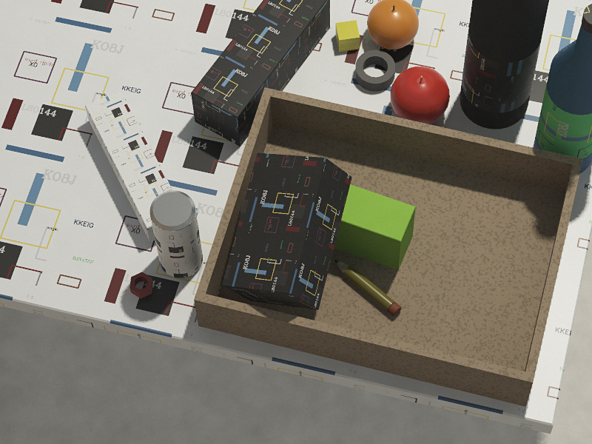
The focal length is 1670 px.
> Tell me how far into the scene the cube near 347,35 sits, measured from the camera. (in centimeters) Just the number.
216
> Please tell me whether the surface at 123,387 or the can near 176,234 is farther from the camera.
surface at 123,387
> Depth estimate for the nut near 143,291, please. (in centimeters) Just the number.
201
> Camera distance of the surface at 433,183 in centimeters? Just the number.
208
> How far does the camera sit from the surface at 479,420 in centimeters? Just the number.
272
